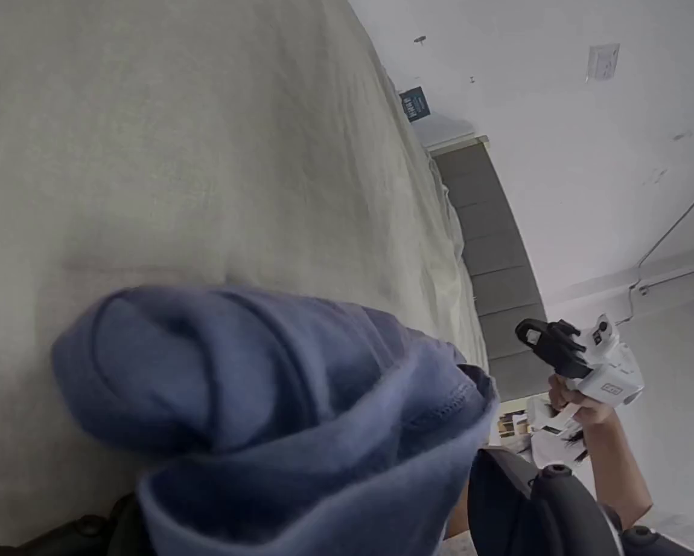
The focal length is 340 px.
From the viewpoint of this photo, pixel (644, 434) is 11.8 ft away.
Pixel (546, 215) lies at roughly 7.7 ft from the camera.
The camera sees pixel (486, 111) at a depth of 4.5 ft.
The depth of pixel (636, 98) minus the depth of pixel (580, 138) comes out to -1.1 ft.
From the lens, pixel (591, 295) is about 14.4 ft away.
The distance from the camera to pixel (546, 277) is 12.5 ft.
